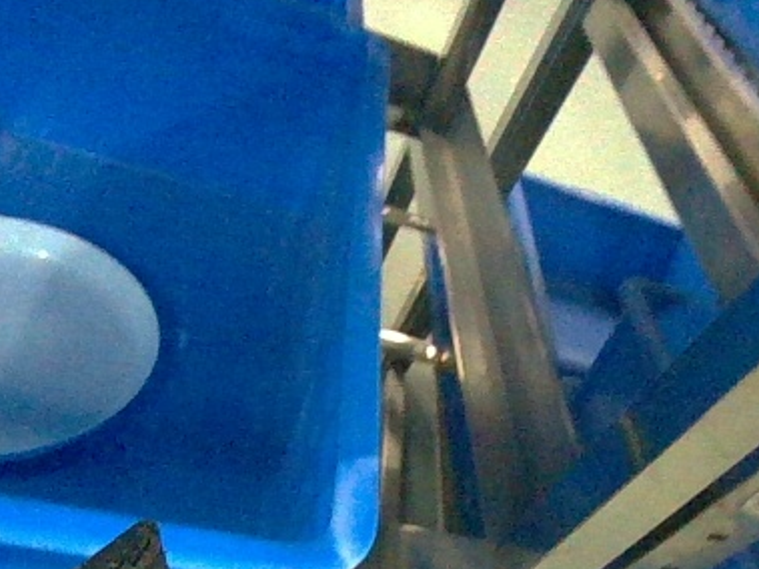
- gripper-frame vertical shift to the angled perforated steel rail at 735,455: 14.2 cm down
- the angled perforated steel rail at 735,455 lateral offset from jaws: 12.6 cm right
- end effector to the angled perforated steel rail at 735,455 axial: 21.8 cm
